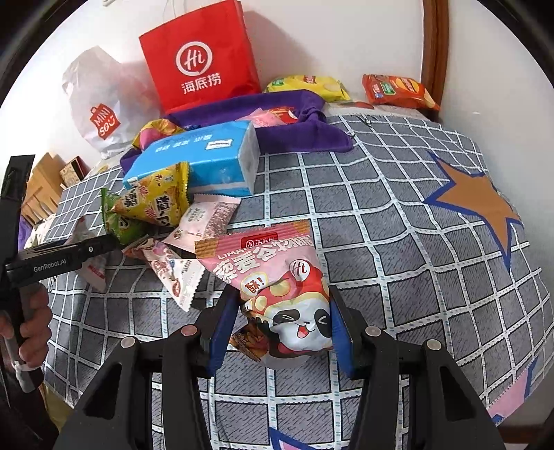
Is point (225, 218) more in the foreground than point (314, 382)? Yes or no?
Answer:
no
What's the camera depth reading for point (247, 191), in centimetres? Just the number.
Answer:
21.7
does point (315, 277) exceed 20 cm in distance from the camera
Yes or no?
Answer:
no
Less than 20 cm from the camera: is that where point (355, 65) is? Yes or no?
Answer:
no
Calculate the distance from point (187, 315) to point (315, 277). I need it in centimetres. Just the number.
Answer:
10.5
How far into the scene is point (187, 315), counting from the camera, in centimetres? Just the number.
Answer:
14.4
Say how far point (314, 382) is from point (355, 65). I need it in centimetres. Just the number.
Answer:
62.1
